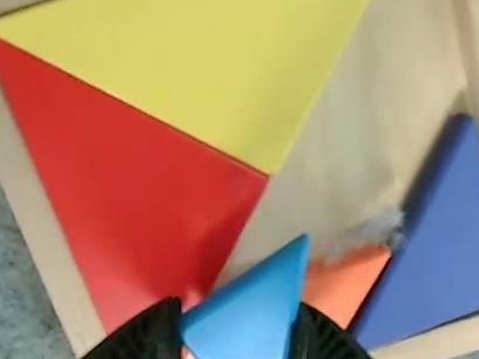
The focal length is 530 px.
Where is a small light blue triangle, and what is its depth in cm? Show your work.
Pixel: (247, 336)
Opposite edges: (182, 319), (290, 339)
Apparent span = √((290 − 182)² + (339 − 319)²) = 110 px
Real span ≈ 2.3 cm
Distance = focal length × real span / apparent span = 530 × 2.3 / 110 = 11.1 cm
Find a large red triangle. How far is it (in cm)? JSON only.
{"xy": [117, 197], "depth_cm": 11.8}
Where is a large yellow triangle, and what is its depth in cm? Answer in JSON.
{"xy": [213, 43], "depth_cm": 11.3}
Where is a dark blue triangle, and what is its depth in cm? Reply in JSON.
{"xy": [442, 243], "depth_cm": 13.0}
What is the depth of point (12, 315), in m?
0.135
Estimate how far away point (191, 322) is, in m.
0.113
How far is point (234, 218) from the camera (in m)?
0.123
